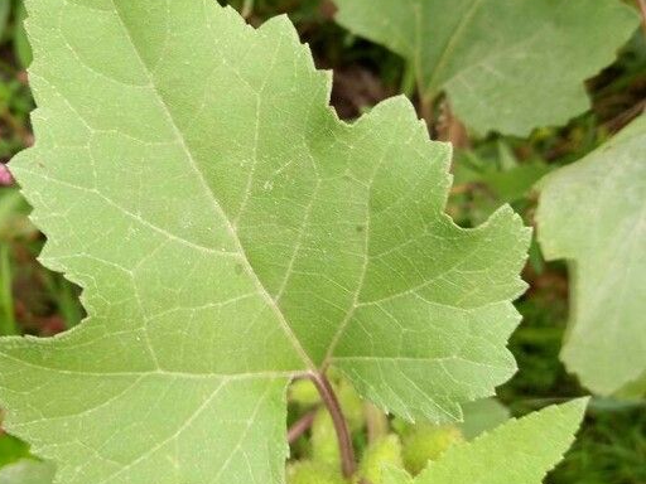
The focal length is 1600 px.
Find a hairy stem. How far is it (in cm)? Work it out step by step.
Position in the image: (337, 422)
Edge pixels: (319, 373), (353, 473)
Size in the image = √((353 - 319)² + (473 - 373)²) = 106 px
Real size ≈ 2.5 cm
Depth = focal length × real size / size in the image = 1600 × 2.5 / 106 = 37.7 cm
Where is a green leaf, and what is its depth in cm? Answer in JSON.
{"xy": [220, 238], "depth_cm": 34.8}
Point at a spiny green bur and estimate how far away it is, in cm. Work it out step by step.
Position in the image: (428, 445)
Edge pixels: (404, 459), (456, 426)
Size in the image = √((456 - 404)² + (459 - 426)²) = 62 px
Real size ≈ 1.5 cm
Depth = focal length × real size / size in the image = 1600 × 1.5 / 62 = 38.7 cm
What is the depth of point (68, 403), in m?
0.345
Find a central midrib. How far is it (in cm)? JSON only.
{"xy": [189, 155], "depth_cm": 33.9}
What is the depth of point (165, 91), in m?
0.335
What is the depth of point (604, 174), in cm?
39.7
